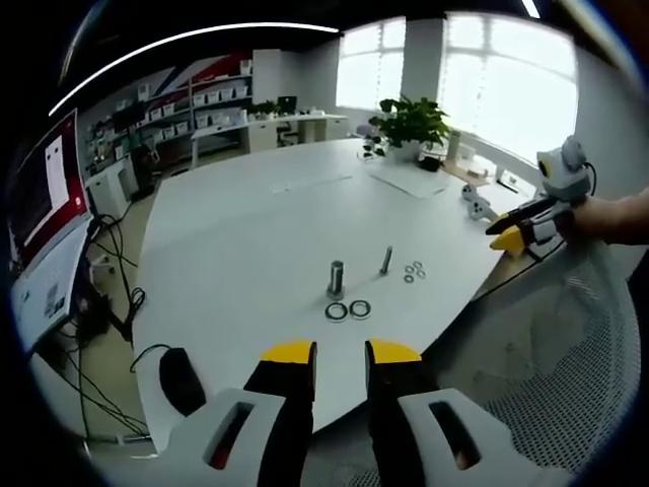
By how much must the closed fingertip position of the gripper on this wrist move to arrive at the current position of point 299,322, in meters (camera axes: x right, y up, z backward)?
(-0.054, -0.063, -0.184)

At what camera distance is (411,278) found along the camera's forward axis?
15.26 inches

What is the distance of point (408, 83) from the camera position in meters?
2.329

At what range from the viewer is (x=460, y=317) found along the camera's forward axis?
0.332 meters

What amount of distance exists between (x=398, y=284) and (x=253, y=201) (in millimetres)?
469

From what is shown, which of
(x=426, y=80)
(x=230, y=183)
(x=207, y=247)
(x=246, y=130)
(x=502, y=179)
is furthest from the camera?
(x=246, y=130)

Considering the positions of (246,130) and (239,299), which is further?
(246,130)

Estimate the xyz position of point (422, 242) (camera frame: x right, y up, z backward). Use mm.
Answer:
(200, 10, -474)

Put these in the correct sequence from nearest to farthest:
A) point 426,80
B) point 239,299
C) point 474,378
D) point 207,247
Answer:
point 474,378 < point 239,299 < point 207,247 < point 426,80

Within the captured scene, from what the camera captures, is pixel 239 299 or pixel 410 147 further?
pixel 410 147

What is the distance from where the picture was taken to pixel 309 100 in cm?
436.8

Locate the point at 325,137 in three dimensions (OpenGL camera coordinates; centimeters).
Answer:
(-20.0, 186.4, -331.1)

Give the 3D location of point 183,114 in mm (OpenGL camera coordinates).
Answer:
(-3637, 3146, -3343)

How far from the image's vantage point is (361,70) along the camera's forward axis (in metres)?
2.940

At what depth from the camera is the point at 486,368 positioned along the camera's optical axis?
0.706 ft

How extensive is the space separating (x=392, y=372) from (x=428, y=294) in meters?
0.320

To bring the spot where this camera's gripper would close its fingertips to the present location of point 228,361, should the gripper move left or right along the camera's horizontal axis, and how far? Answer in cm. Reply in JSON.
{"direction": "left", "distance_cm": 15.0}

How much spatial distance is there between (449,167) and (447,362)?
1.084 meters

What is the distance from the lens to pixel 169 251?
0.408m

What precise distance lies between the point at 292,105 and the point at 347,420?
4.257 m

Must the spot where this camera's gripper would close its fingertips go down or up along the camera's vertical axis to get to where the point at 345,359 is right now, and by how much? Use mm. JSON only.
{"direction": "down", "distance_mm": 103}

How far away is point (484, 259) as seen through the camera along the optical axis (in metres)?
0.440

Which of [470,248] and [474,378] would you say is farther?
[470,248]

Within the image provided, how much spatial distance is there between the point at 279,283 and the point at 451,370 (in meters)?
0.318

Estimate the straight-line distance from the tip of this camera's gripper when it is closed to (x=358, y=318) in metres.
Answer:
0.207

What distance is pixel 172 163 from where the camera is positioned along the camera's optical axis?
3.647m

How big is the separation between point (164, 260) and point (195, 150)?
296.1cm
